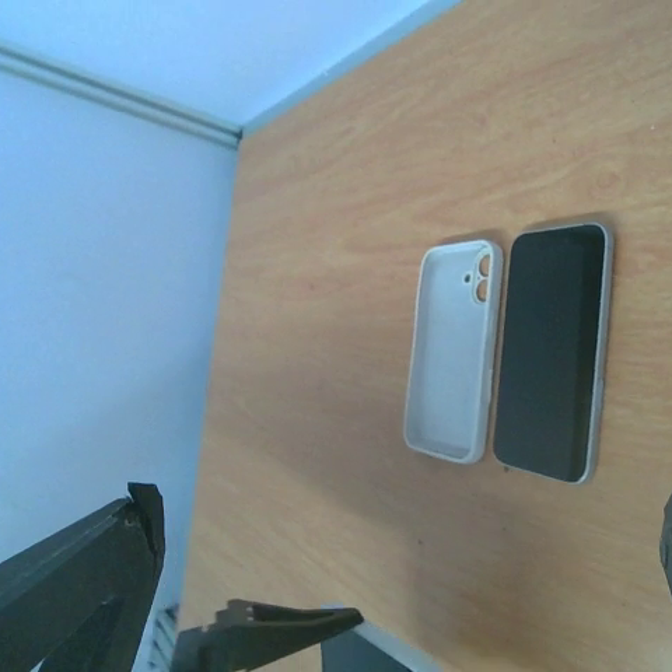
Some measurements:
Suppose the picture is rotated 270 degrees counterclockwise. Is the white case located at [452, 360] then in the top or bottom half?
Bottom
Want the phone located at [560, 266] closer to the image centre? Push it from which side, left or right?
Right
